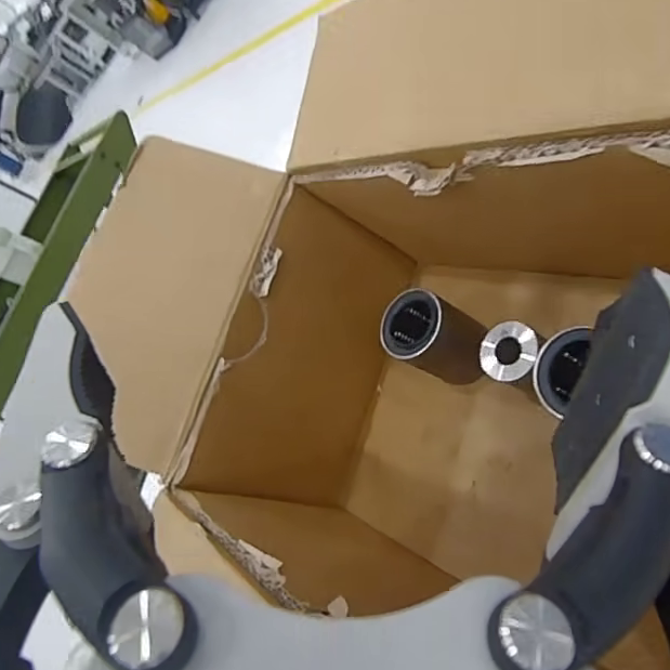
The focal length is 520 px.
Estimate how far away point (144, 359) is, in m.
0.348
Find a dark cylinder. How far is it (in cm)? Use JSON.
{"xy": [430, 345], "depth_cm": 32.9}
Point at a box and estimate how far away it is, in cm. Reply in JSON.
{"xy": [661, 116], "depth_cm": 18.5}
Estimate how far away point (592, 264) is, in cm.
32.3
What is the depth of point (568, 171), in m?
0.231
